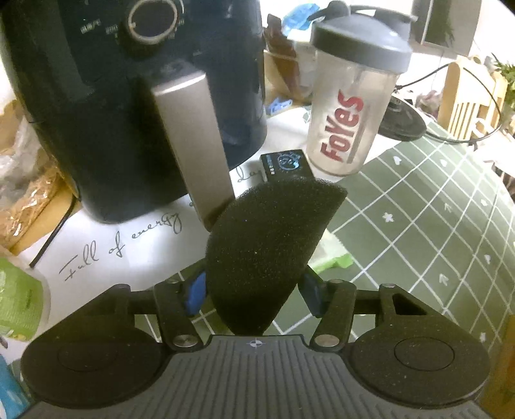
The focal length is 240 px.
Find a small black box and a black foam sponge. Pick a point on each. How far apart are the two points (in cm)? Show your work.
Small black box: pixel (286, 162), depth: about 24.6 cm
Black foam sponge: pixel (270, 245), depth: about 11.8 cm
Offset across the image: about 7.4 cm
Depth offset = 24.6 - 11.8 = 12.8 cm
Distance = sqrt(offset across the image^2 + depth offset^2) = sqrt(7.4^2 + 12.8^2) = 14.8 cm
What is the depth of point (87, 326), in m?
0.052
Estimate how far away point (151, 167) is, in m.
0.189
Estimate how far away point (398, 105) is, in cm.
35.2
